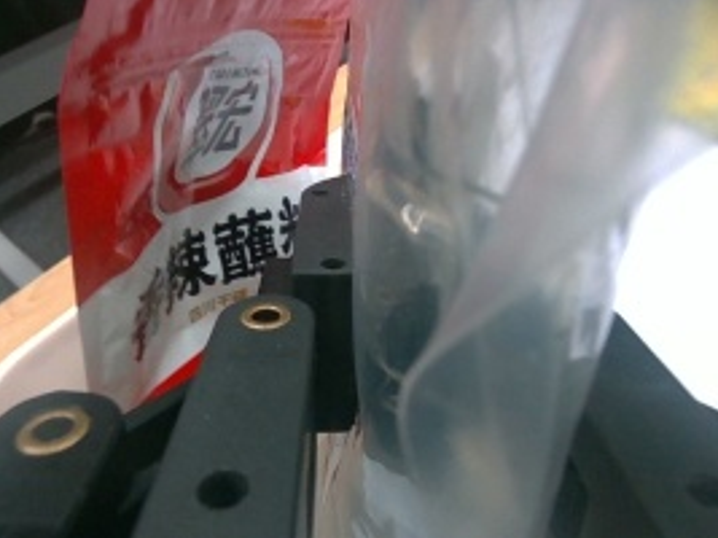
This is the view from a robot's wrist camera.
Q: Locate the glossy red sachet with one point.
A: [200, 162]
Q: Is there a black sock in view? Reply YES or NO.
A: NO
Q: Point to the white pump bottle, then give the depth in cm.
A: This photo doesn't show any white pump bottle.
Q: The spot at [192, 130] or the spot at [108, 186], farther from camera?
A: the spot at [192, 130]
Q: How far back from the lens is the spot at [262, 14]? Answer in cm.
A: 18.2 centimeters
